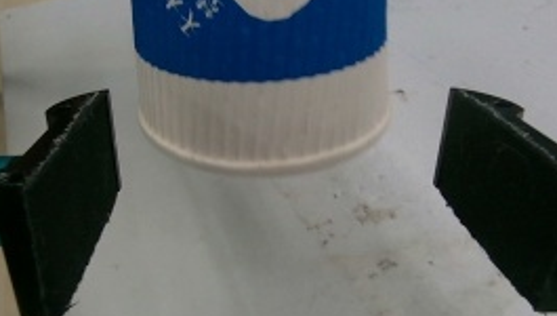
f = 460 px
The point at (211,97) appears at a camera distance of 10.6 cm.
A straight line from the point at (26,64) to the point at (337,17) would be 34.3 cm long.
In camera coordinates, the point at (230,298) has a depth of 21.0 cm.
